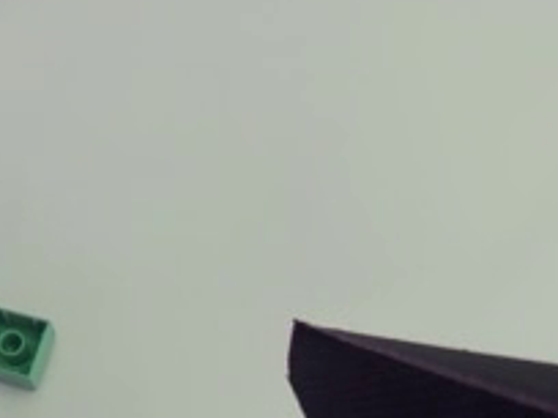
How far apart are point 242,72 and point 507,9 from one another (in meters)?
0.268

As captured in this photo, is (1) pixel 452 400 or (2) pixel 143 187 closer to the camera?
(1) pixel 452 400

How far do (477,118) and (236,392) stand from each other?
10.19 inches

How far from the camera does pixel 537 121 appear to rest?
440mm

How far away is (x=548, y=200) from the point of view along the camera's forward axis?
0.399 m

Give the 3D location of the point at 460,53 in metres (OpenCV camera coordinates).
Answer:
(0.148, -0.118, 0.468)

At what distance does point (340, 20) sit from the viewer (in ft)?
1.532

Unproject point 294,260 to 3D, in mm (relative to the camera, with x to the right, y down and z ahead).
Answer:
(9, 28, 344)

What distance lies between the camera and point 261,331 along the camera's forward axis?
1.044ft

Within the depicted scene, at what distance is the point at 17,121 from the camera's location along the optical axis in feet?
1.208

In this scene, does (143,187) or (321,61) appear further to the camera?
(321,61)

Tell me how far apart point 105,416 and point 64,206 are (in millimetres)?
126

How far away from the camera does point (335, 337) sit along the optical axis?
0.107m

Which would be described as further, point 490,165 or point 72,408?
point 490,165

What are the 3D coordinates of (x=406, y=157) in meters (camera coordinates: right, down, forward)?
(0.084, -0.032, 0.398)

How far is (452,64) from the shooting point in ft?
1.506

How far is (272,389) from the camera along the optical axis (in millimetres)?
303

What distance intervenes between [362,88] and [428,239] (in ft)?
0.397

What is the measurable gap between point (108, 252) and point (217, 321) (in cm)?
7.1

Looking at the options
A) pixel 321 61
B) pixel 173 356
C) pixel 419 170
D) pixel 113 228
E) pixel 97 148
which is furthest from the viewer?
pixel 321 61

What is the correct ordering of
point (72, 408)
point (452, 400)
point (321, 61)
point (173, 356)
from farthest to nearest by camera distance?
1. point (321, 61)
2. point (173, 356)
3. point (72, 408)
4. point (452, 400)

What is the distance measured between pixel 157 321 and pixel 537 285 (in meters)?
0.229

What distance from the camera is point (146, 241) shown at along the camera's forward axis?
1.104 ft
